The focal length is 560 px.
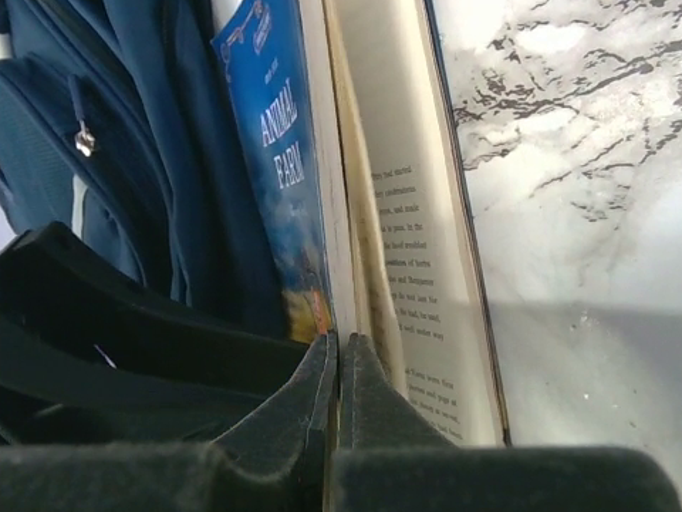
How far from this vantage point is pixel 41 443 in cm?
17.4

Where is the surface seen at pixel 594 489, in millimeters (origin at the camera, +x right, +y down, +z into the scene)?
(15, 14, 31)

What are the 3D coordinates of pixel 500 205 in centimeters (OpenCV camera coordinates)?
(4.3, -1.3, 14.8)

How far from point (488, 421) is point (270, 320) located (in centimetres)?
12.6

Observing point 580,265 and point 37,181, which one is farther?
point 37,181

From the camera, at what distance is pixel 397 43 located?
6.65 inches

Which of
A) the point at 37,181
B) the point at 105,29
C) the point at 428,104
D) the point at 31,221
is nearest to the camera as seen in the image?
the point at 428,104

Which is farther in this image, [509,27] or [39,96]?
[39,96]

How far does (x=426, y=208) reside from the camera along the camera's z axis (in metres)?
0.176

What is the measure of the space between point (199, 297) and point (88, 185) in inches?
2.79

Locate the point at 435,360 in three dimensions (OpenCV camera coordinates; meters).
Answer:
(0.033, 0.036, 0.191)

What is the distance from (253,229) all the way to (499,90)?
0.148 metres

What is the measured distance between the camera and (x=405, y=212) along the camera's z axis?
7.32 inches

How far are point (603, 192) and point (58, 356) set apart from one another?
0.164 meters

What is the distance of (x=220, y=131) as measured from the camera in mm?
251

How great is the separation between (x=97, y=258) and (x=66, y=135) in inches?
2.79

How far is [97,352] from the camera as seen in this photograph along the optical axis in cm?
22.3

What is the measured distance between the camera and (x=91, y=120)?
258 millimetres

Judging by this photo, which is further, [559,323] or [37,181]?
[37,181]

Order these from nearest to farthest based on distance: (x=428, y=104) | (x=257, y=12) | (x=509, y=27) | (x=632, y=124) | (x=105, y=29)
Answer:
(x=632, y=124) → (x=509, y=27) → (x=428, y=104) → (x=257, y=12) → (x=105, y=29)

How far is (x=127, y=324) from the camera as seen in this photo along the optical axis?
0.719ft

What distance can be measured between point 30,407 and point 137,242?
0.340 feet

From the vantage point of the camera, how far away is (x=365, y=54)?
184mm
